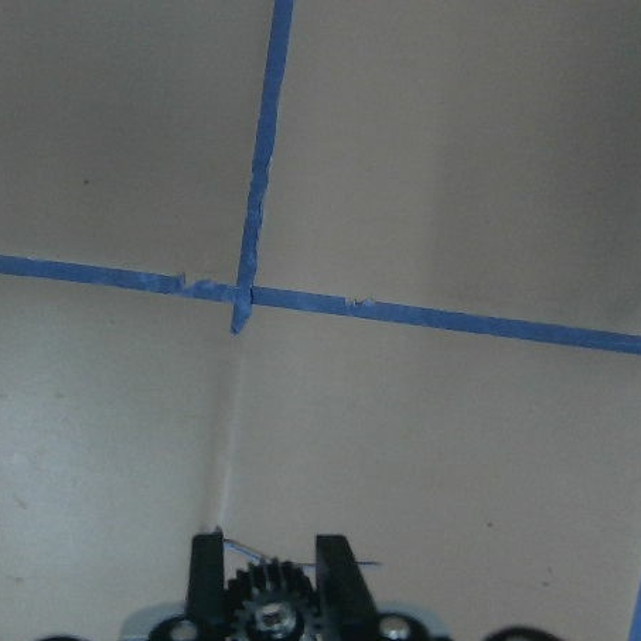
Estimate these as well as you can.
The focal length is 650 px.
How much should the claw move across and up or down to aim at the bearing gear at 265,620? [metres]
left 0.002 m / down 0.006 m
